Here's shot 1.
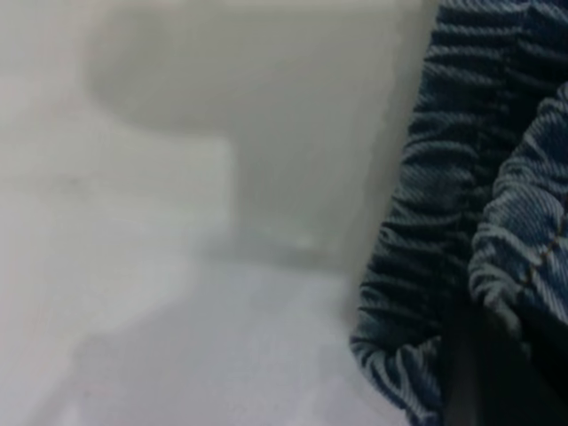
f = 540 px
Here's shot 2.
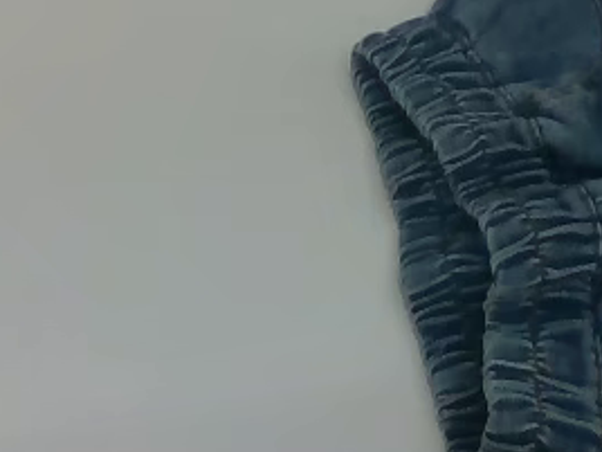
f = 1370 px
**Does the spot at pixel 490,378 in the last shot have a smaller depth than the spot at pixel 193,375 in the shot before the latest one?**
no

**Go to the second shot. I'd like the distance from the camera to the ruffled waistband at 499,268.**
~50.4 cm

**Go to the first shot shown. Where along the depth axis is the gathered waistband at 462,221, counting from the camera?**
~12.7 cm

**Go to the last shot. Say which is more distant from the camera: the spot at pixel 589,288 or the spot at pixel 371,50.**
the spot at pixel 371,50

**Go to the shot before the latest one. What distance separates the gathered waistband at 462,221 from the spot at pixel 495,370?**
~4.2 cm

